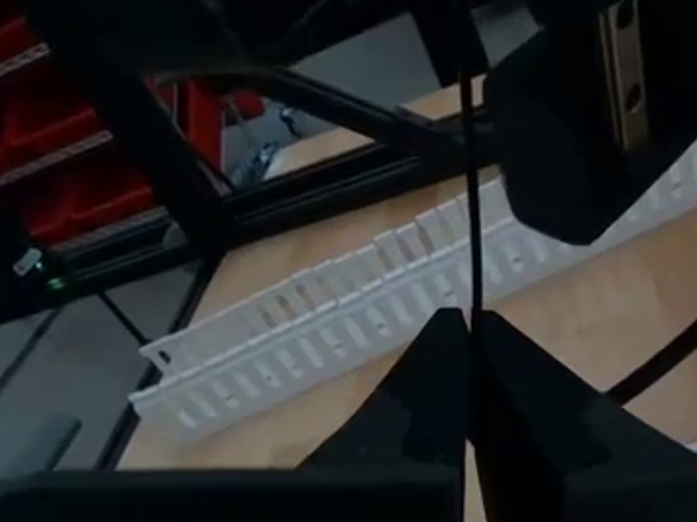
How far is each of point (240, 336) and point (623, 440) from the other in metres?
0.353

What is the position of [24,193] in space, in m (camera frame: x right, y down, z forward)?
(-0.913, -0.196, 1.886)

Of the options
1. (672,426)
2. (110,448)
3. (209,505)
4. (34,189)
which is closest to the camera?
(209,505)

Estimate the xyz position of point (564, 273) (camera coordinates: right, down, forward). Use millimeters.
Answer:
(124, 7, 355)

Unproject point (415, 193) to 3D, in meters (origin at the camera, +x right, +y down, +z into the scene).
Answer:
(0.053, -0.053, 0.491)

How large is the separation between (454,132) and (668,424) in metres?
0.269

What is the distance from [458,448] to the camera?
0.063 meters

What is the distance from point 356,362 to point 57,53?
30.1 cm

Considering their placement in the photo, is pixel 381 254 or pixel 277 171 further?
pixel 277 171

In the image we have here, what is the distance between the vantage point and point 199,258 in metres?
0.553

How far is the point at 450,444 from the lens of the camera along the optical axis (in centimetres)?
6.3

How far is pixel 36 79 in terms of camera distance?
1.760 metres

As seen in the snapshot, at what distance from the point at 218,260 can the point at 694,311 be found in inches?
14.84

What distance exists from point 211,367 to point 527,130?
273mm

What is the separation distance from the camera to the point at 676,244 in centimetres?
33.1

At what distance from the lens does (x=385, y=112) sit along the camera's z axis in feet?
1.450

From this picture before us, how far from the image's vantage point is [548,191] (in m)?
0.134

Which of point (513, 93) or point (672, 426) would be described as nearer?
point (513, 93)

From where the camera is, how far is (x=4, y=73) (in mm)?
1698

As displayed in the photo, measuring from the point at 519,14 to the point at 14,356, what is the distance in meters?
2.078

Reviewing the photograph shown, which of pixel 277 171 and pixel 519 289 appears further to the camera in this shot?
pixel 277 171

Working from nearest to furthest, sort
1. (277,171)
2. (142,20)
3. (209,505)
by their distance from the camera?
1. (209,505)
2. (142,20)
3. (277,171)

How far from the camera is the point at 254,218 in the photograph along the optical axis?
1.768ft
